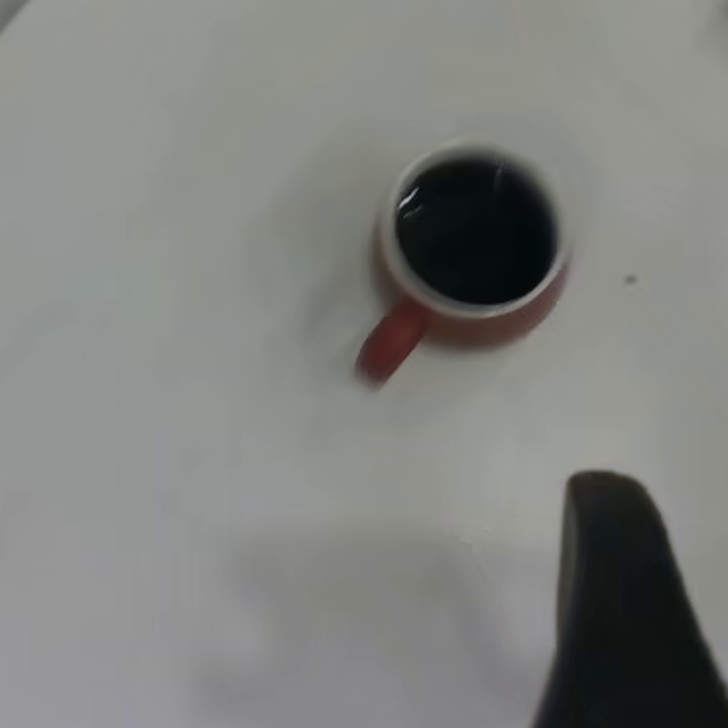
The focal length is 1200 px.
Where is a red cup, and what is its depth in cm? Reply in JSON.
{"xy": [427, 309], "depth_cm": 51.7}
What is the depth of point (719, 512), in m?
0.59
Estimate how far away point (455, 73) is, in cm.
63.6
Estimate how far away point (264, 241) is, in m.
0.62
